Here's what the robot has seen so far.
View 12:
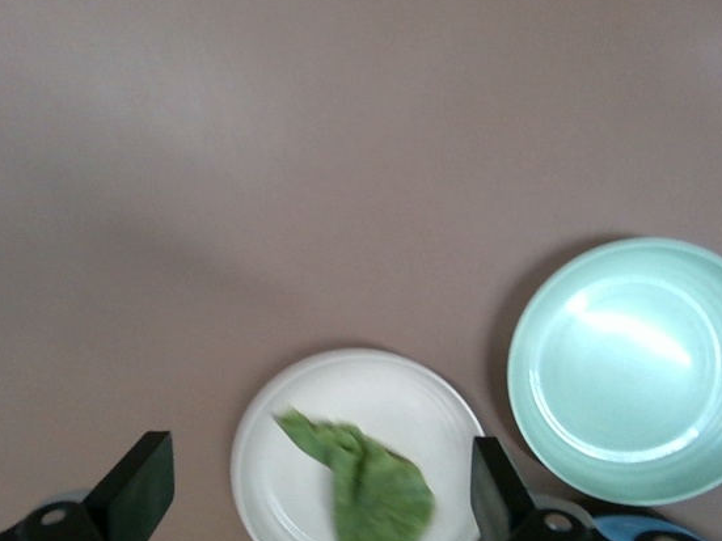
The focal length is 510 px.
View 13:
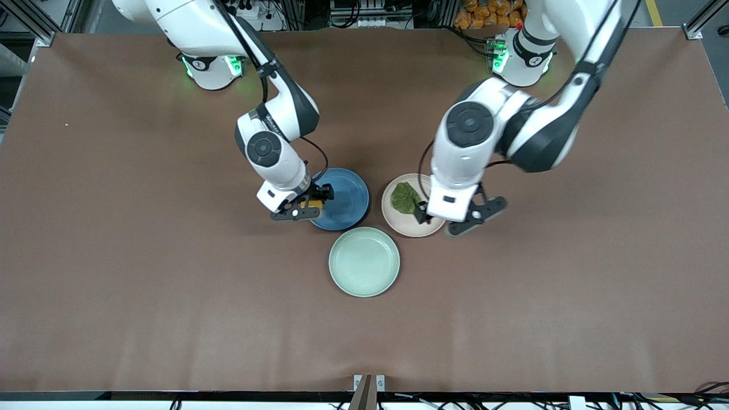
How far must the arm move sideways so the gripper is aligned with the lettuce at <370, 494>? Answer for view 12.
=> 21 mm to the right
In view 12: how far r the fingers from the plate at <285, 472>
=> 264 mm
